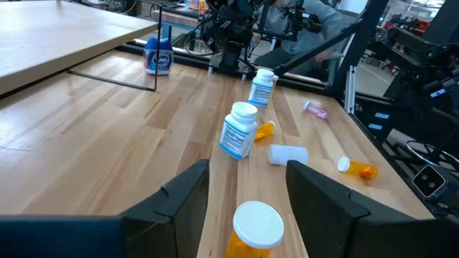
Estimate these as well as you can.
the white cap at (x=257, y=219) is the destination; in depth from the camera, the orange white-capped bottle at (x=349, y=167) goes closer
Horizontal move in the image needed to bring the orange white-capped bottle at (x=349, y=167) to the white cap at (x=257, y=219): left.
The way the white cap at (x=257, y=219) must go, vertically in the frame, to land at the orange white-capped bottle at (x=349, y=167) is up.
